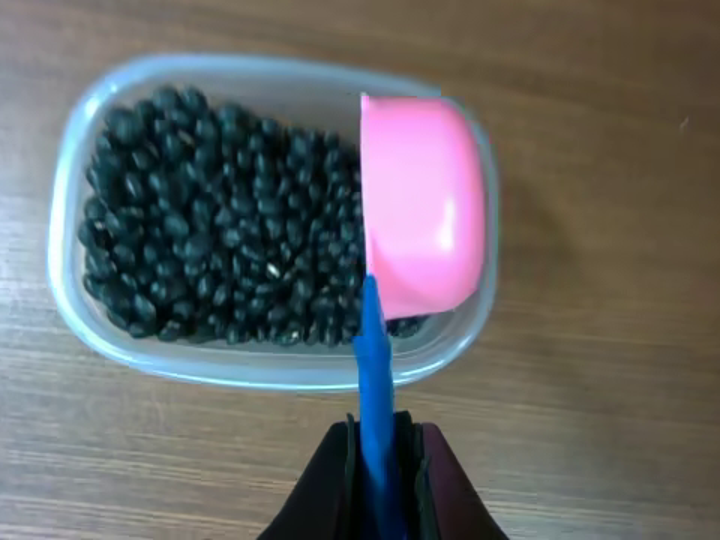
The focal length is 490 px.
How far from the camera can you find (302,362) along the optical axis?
180 mm

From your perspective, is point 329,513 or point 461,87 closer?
point 329,513

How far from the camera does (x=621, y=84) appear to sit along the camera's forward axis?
27.8cm

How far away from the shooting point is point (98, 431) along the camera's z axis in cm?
23.4

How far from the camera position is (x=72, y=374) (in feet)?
0.772

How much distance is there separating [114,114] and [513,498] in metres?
0.252

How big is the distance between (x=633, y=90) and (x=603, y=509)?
0.239m

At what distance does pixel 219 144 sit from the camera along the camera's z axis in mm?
194

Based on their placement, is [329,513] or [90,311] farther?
[90,311]

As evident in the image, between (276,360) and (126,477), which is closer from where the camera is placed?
(276,360)

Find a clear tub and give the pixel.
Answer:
(65, 255)

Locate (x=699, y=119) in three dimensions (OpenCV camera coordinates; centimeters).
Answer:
(20.6, -9.2, 28.1)

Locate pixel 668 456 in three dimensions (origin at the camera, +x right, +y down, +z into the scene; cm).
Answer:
(17.1, 10.3, 25.7)

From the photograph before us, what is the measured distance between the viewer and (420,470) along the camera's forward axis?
0.242ft

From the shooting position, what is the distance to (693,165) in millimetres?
277

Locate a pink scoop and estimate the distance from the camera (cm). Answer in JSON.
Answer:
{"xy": [423, 203], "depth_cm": 12.8}

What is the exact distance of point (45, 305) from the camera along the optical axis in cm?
23.7

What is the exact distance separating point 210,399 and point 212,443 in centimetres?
2.1

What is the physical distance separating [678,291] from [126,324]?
0.923ft
